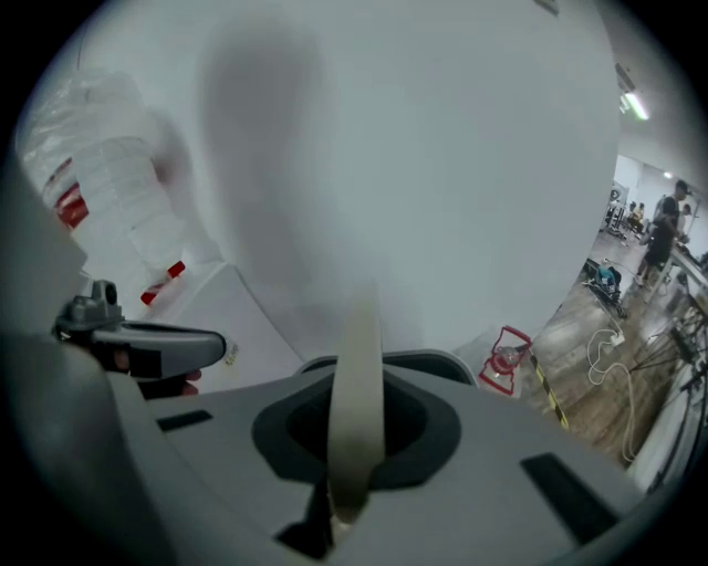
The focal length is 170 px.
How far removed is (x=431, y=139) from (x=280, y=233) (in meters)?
0.321

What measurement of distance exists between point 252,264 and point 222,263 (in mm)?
69

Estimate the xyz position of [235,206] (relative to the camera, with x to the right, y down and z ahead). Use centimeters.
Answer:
(-24.0, -14.9, 26.1)

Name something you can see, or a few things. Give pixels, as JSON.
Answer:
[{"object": "handle", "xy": [357, 408]}]

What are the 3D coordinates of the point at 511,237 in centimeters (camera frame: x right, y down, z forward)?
(36.5, -11.1, 30.9)

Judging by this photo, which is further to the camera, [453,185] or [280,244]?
[280,244]

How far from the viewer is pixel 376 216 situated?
293 millimetres

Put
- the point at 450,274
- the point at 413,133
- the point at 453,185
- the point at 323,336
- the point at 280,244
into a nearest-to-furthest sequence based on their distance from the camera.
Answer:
the point at 413,133 < the point at 453,185 < the point at 280,244 < the point at 450,274 < the point at 323,336

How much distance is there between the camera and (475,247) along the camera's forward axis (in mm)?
332

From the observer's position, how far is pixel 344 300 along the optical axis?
42.5 centimetres

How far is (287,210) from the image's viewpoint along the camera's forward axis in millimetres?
278

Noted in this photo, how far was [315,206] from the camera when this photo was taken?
277 millimetres

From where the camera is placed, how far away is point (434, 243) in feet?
1.081

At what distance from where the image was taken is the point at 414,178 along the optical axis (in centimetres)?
25.0

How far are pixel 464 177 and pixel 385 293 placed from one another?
0.303 metres

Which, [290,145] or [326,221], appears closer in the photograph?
[290,145]

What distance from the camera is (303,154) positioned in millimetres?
220

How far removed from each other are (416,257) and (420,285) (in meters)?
0.086
